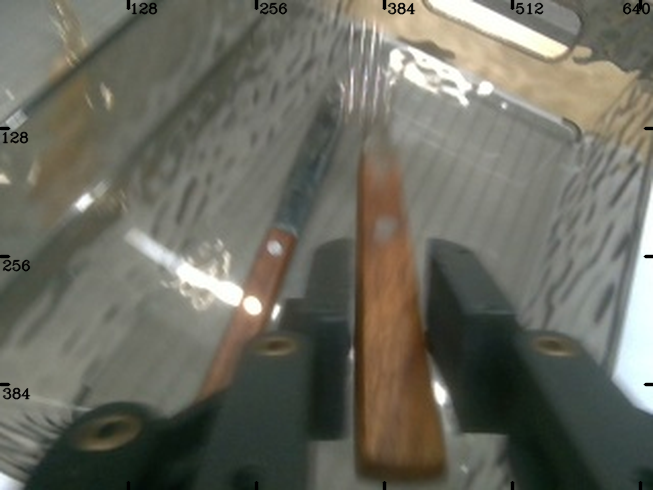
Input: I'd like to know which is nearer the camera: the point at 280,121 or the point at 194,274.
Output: The point at 194,274
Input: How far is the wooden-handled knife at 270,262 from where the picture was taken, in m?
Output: 0.202 meters
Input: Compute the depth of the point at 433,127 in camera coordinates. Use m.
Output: 0.243 meters
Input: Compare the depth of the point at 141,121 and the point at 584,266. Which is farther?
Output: The point at 141,121
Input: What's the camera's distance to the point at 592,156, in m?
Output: 0.213 meters
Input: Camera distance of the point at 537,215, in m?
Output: 0.224 meters
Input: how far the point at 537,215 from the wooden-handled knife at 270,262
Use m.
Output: 0.139 meters
